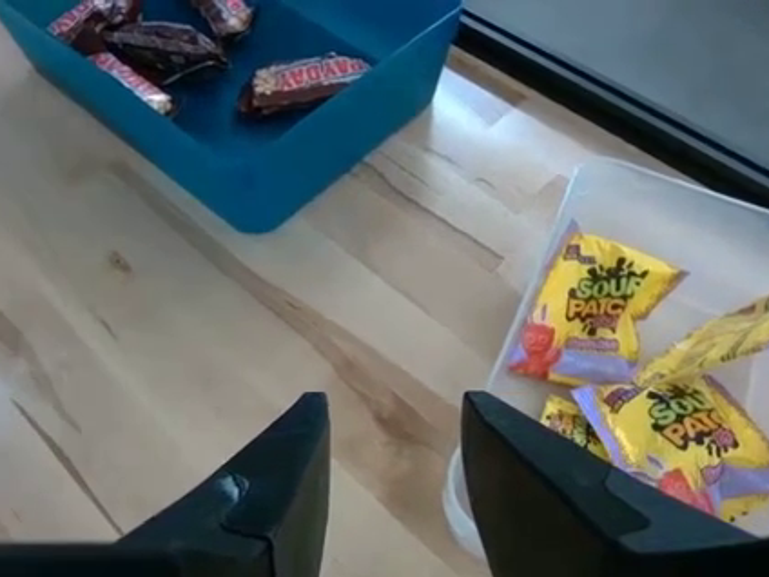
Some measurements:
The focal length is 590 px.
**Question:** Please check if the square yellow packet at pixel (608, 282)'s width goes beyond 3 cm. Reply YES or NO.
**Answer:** YES

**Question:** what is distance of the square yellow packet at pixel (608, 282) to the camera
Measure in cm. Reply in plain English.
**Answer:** Estimated at 28.2 cm.

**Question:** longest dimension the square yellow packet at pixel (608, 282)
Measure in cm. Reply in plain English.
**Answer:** Around 7.2 cm long.

